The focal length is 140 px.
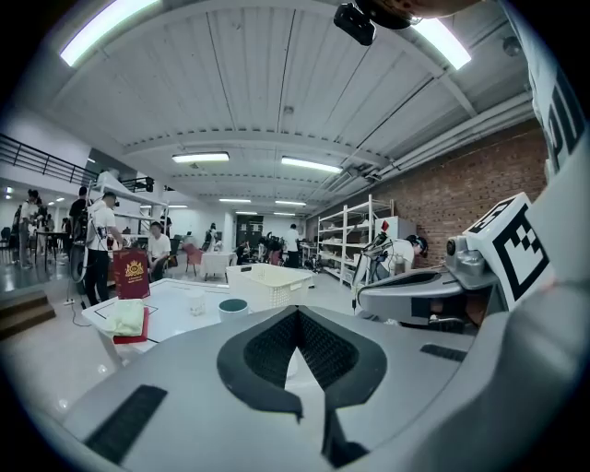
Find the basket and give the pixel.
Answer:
(268, 285)

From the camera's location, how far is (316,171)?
11.273ft

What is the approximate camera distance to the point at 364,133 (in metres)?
1.887

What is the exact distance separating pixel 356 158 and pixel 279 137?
1490mm

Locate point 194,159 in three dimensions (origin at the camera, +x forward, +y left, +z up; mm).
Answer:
(2104, 1888, 1524)

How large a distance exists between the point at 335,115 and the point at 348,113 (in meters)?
0.191

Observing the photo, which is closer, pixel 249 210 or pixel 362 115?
pixel 362 115

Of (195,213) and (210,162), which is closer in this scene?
(210,162)

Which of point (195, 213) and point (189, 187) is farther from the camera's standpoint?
point (195, 213)

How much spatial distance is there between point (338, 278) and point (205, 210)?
541.1 centimetres

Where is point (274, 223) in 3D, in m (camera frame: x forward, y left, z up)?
(5.364, 0.783, 0.601)

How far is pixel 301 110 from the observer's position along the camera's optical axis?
156.7 centimetres

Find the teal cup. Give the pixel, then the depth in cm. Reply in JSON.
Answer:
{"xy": [232, 307], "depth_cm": 35.6}

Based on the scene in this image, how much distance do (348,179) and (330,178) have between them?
0.650 m

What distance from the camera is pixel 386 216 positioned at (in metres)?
2.740

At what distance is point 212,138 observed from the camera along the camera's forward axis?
1.876m

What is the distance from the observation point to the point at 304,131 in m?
2.018

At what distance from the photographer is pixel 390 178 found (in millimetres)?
2633

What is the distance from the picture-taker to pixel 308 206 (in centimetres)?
518.9
